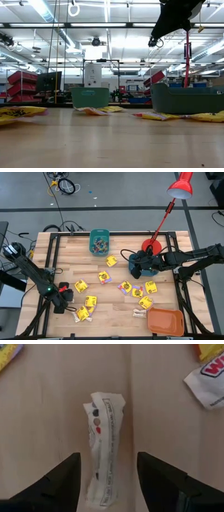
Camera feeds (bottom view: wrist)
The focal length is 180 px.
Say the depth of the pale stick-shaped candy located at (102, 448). The depth is 10.9 centimeters.
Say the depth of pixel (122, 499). The depth is 13.4 centimeters.
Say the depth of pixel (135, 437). The depth is 12.8 centimeters.
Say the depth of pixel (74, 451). The depth is 12.3 centimeters.
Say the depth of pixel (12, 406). The depth is 11.2 centimeters.
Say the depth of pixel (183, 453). The depth is 13.4 centimeters.
